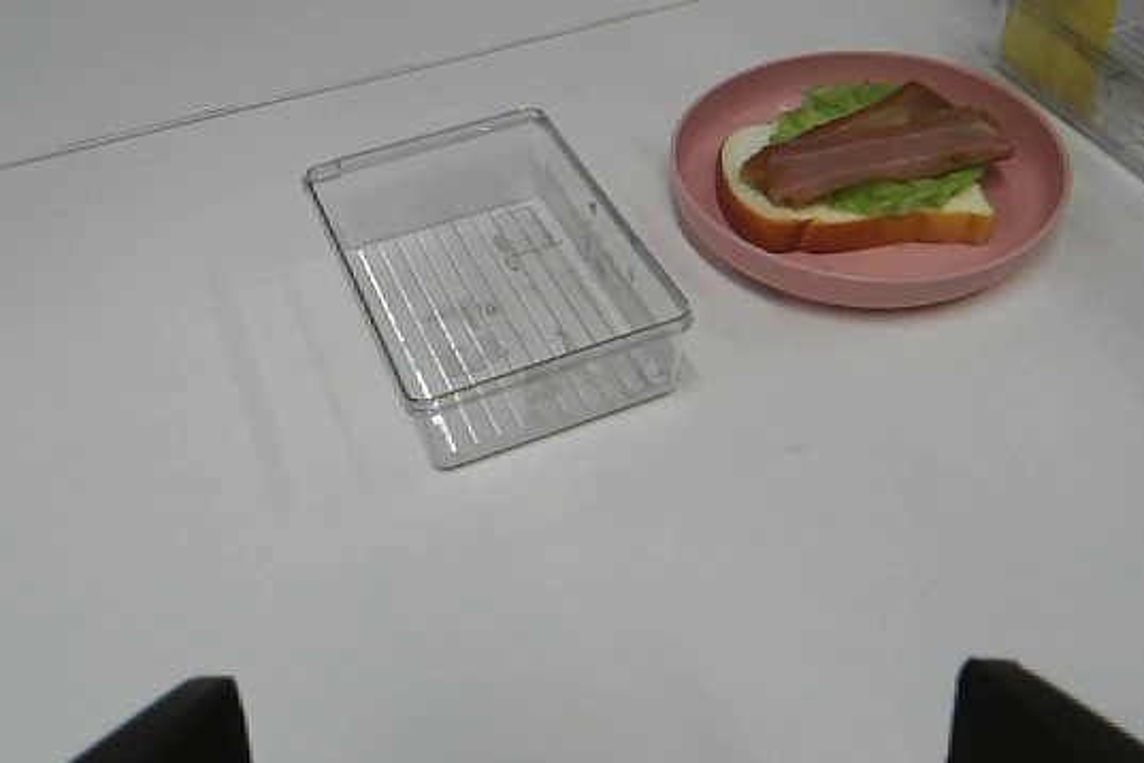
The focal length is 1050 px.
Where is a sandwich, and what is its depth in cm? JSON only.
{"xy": [874, 165], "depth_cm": 54.6}
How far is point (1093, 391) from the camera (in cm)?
48.8
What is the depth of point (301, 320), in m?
0.537
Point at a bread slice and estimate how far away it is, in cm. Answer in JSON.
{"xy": [778, 229], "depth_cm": 54.6}
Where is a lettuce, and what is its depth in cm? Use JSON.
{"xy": [825, 105], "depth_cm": 59.6}
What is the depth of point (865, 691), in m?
0.390
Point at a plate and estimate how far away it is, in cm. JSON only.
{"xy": [906, 276], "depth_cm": 53.9}
